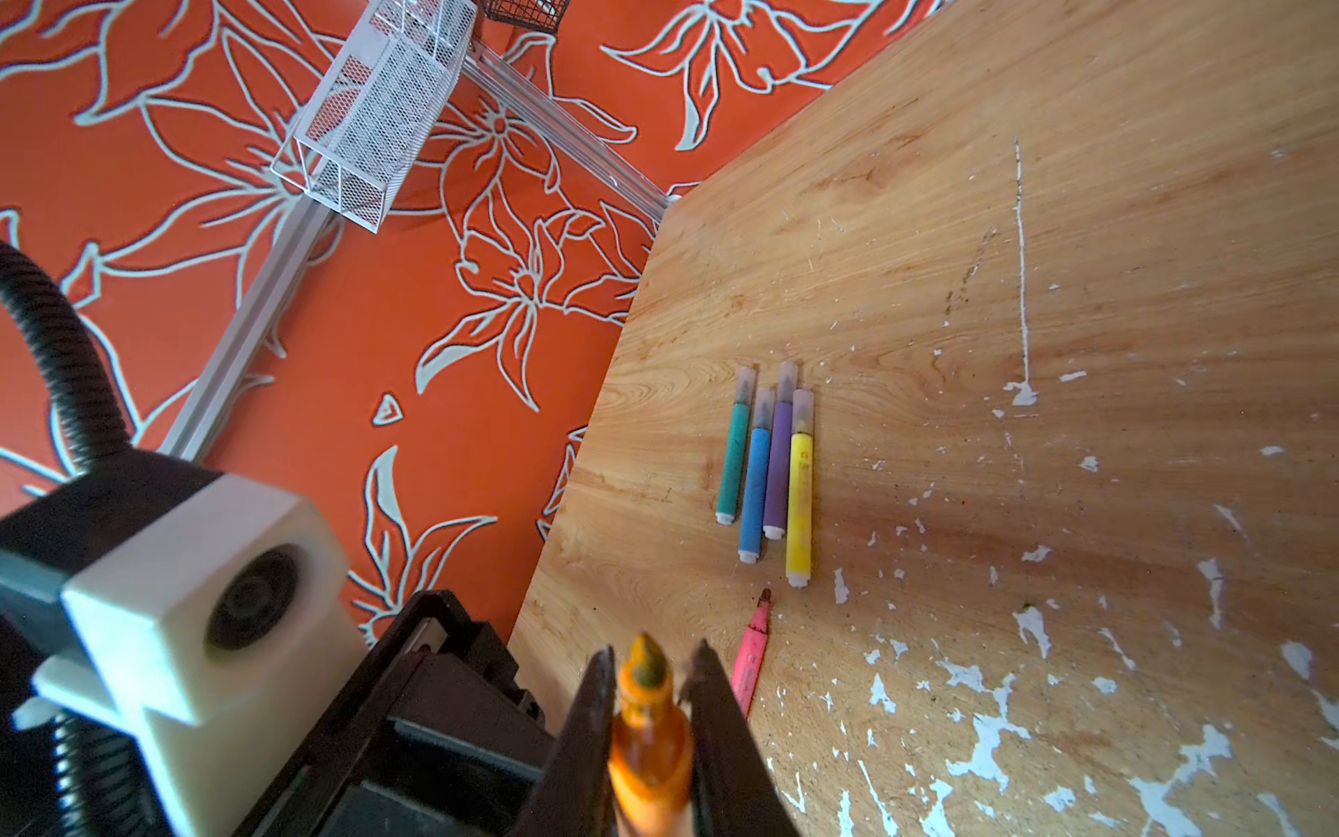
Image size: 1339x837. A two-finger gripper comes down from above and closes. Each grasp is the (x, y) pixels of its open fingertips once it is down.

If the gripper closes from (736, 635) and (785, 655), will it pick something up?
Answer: Yes

